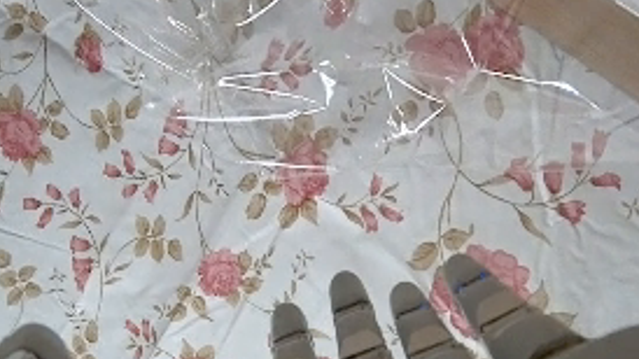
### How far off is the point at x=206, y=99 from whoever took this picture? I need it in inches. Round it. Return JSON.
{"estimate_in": 22}

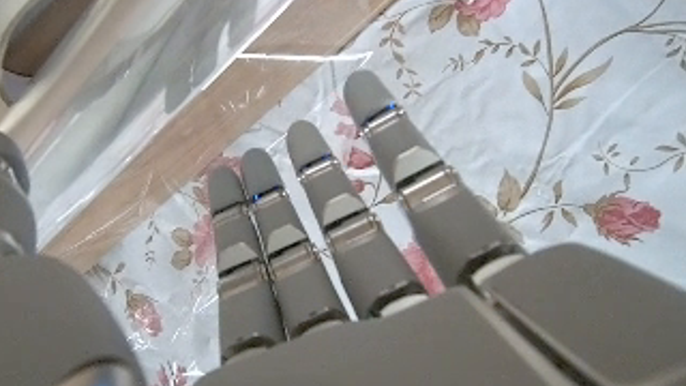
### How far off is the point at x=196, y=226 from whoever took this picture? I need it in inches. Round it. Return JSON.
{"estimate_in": 17}

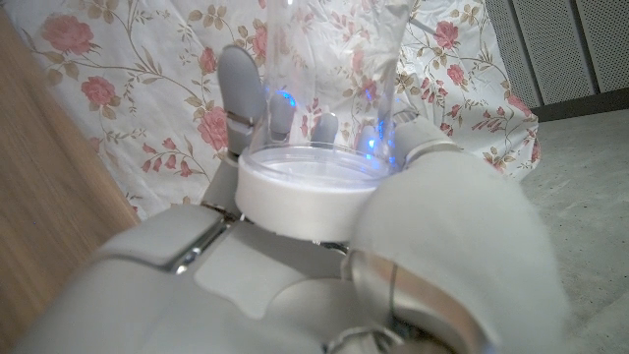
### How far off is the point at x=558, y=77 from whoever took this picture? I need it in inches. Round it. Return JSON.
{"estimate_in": 39}

